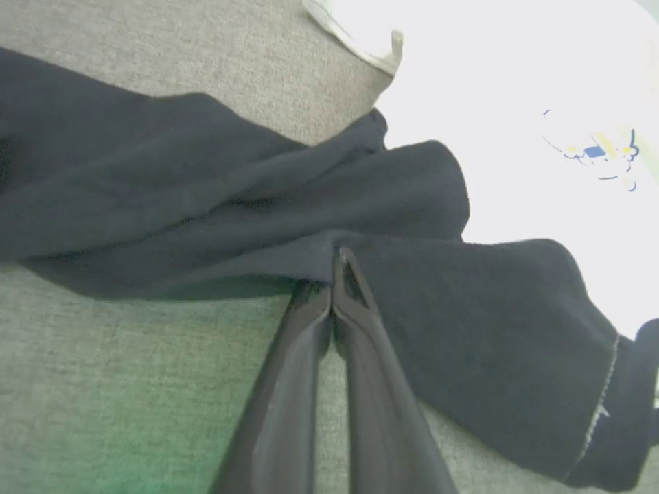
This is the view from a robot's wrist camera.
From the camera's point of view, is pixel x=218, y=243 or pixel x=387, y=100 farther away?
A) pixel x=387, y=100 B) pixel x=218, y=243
A
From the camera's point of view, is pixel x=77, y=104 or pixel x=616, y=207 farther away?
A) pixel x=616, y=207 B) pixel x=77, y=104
A
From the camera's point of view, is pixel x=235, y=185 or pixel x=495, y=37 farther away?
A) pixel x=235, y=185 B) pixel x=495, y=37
B
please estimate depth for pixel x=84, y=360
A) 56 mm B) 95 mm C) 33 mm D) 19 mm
B
